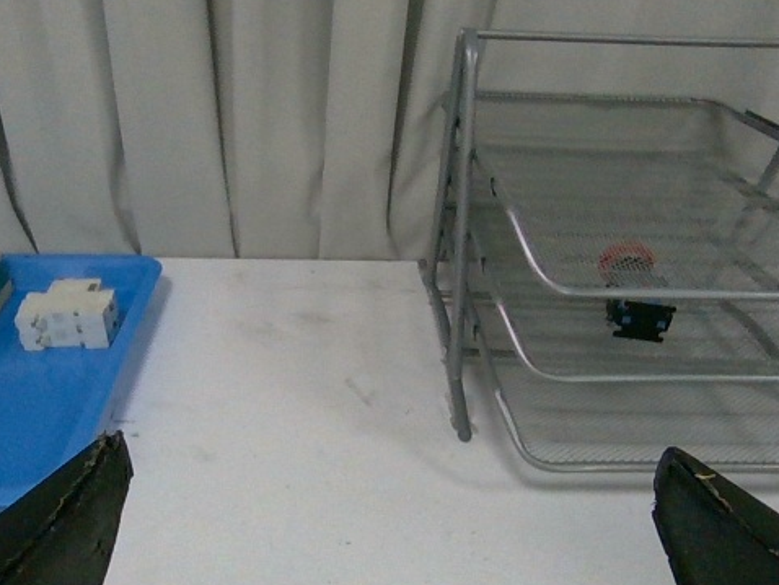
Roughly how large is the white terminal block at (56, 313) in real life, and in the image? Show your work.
True size ≈ 8.3 cm
Edges: (16, 315), (117, 312)
Size in pixels = √((117 - 16)² + (315 - 312)²) = 101 px
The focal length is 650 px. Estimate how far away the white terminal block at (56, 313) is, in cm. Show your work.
Depth = focal length · true size / size in pixels = 650 · 8.3 / 101 = 53.4 cm
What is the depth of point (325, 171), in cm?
66.2
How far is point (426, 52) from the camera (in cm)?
60.1
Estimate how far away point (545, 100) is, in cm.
63.0
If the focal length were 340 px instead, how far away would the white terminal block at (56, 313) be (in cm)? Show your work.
Depth = focal length · true size / size in pixels = 340 · 8.3 / 101 = 27.9 cm
